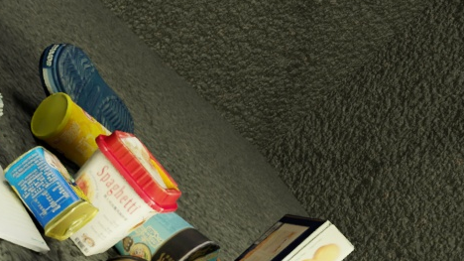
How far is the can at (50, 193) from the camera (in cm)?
99.2
